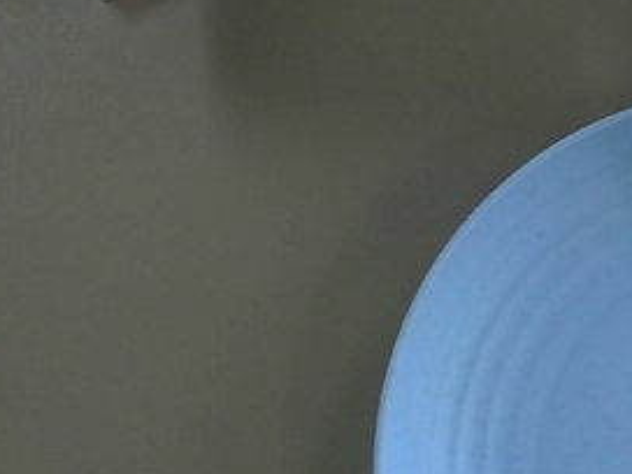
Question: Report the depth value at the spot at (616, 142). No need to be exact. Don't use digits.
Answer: Twelve inches.

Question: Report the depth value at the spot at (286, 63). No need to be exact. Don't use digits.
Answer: Fourteen inches.

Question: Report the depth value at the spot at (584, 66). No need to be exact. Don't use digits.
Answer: Fourteen inches.

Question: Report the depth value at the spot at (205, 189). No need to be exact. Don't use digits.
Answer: Fourteen inches.

